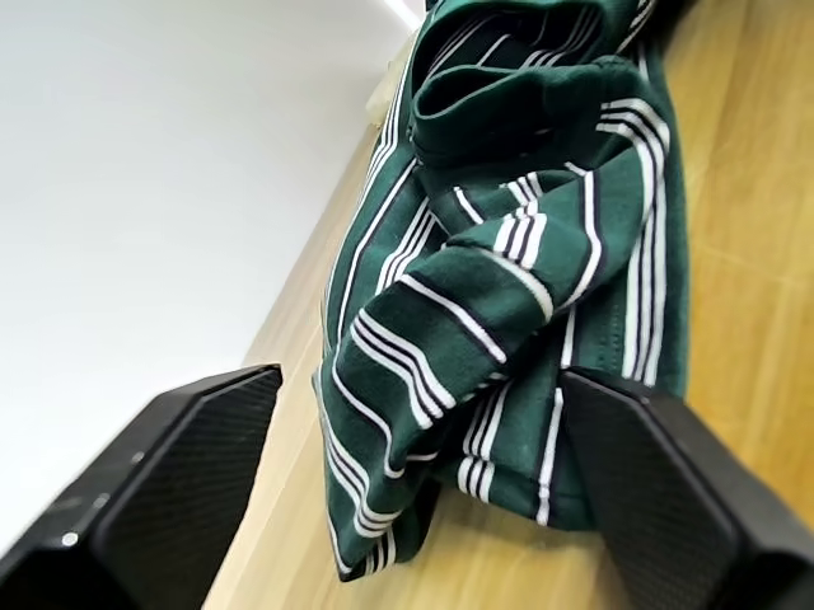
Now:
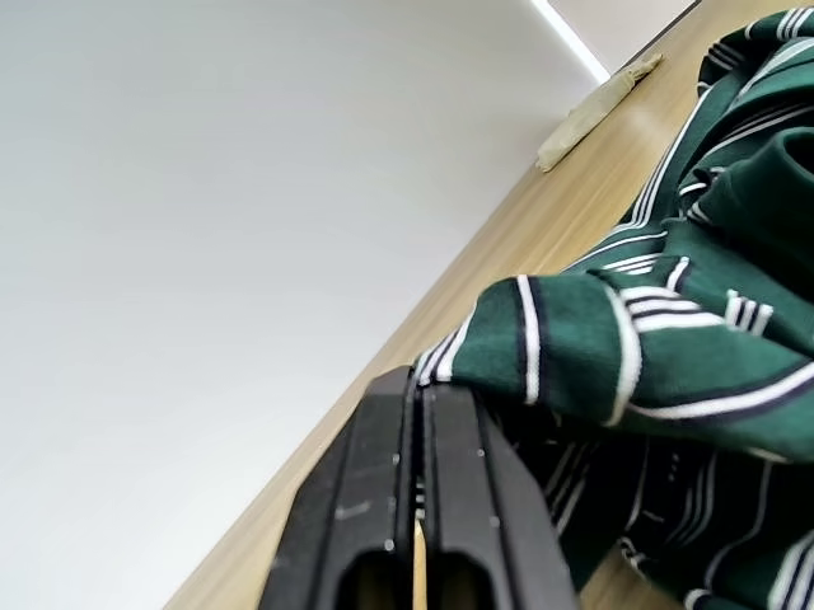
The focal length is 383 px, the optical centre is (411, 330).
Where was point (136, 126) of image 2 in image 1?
out of view
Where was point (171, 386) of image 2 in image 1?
[13, 420]
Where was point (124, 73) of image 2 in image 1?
out of view
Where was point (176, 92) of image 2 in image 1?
out of view
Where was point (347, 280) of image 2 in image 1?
[200, 260]
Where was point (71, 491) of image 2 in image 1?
out of view
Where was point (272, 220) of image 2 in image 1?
[88, 208]
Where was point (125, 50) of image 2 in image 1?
out of view
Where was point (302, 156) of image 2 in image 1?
[106, 129]
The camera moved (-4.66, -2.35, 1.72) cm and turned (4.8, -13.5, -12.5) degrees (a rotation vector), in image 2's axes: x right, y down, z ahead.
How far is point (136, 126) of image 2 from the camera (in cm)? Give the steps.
In image 1: out of view, so can't triangulate
Estimated depth ~ 54.3 cm
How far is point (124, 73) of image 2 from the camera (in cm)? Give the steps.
In image 1: out of view, so can't triangulate
Estimated depth ~ 53.5 cm
